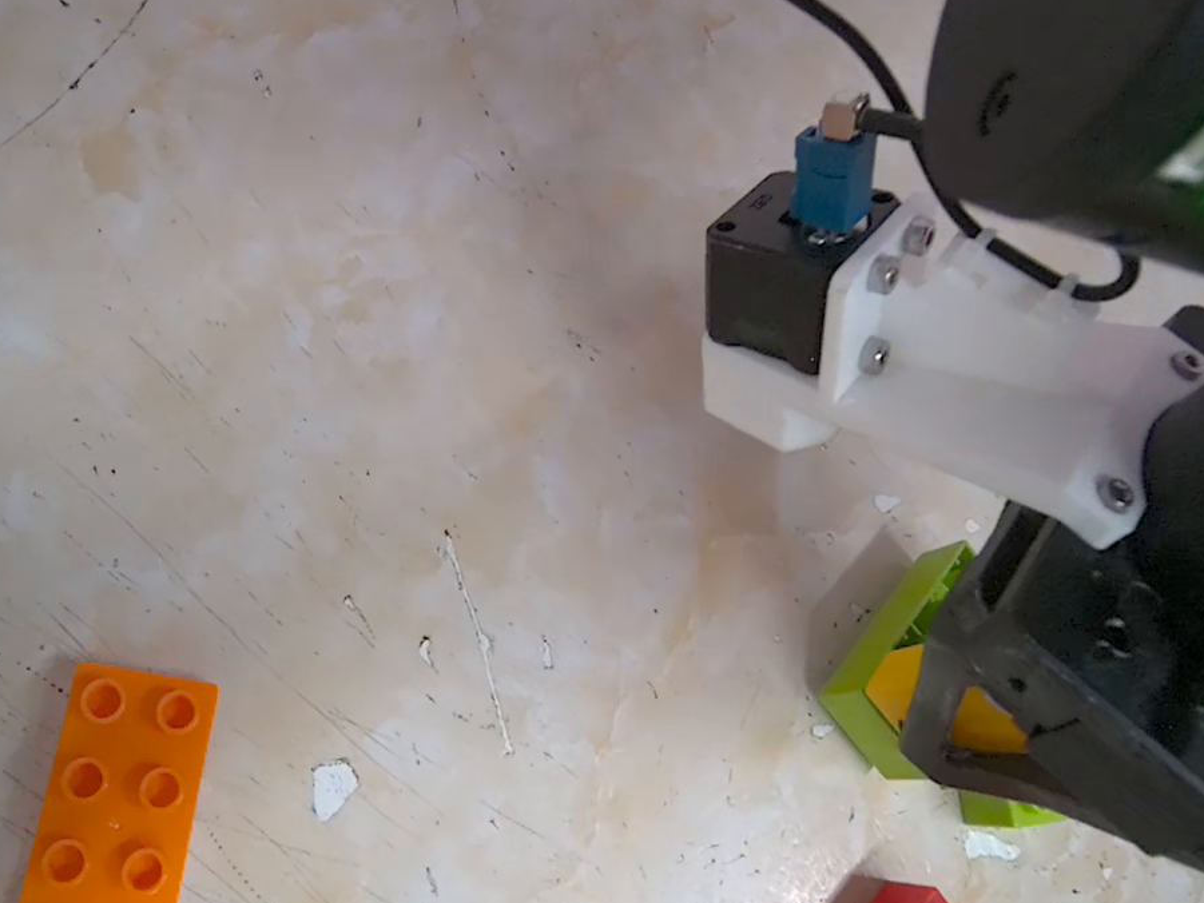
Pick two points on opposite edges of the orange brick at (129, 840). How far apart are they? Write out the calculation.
True span ≈ 3.1 cm
Endpoints: (41, 822), (187, 852)
Span in the image = √((187 - 41)² + (852 - 822)²) = 149 px
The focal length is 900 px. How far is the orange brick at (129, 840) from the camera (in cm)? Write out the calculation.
Depth = focal length × true span / span in the image = 900 × 3.1 / 149 = 18.7 cm
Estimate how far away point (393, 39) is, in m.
0.281
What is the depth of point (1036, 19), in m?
0.099
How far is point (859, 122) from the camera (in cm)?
16.8
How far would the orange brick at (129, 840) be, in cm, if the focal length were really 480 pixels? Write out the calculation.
Depth = focal length × true span / span in the image = 480 × 3.1 / 149 = 10.0 cm
